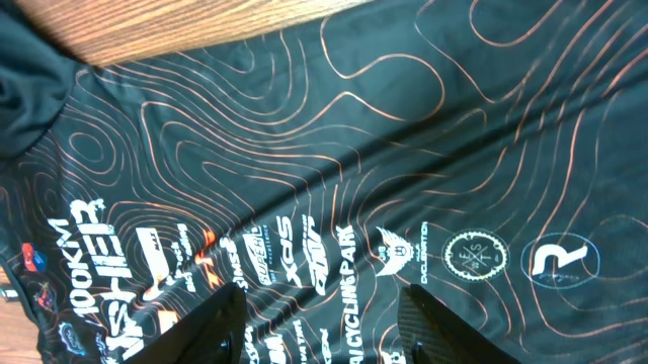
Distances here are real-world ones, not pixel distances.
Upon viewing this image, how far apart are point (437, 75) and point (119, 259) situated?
1.211 ft

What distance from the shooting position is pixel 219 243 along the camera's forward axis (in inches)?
12.13

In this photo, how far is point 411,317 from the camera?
0.280ft

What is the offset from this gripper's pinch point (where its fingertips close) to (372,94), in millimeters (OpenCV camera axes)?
(35, -93, 127)

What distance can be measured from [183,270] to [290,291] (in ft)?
0.388

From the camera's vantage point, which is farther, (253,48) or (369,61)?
(253,48)

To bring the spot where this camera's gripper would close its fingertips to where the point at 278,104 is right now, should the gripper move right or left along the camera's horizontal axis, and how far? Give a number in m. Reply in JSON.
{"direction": "left", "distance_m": 0.031}

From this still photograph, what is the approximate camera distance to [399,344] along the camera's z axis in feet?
0.927

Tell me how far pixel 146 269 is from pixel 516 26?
15.39 inches

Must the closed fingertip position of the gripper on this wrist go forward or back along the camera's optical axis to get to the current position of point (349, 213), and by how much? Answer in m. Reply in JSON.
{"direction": "forward", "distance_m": 0.161}

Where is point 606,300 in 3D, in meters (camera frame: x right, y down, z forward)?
(0.192, 0.081, 0.219)

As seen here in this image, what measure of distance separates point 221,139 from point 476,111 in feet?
0.626

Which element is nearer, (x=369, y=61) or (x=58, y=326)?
(x=369, y=61)

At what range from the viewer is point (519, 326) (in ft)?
0.800

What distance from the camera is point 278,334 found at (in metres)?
0.324

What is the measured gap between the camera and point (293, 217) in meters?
0.273

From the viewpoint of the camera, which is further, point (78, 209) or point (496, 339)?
point (78, 209)

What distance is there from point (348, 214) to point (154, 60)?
200mm

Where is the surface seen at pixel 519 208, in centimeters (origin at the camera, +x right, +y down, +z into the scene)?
(13.2, 1.9, 21.7)

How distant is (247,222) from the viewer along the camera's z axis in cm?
28.9

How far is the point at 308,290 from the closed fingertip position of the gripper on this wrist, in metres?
0.209

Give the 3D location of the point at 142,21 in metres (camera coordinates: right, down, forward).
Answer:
(-0.141, -0.125, 0.256)

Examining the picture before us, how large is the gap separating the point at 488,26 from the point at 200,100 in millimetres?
209

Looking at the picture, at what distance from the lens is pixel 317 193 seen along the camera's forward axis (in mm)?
259

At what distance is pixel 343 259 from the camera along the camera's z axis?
271 millimetres

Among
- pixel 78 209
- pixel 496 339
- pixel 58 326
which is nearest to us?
pixel 496 339

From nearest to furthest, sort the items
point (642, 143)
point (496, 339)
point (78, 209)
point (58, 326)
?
point (642, 143), point (496, 339), point (78, 209), point (58, 326)
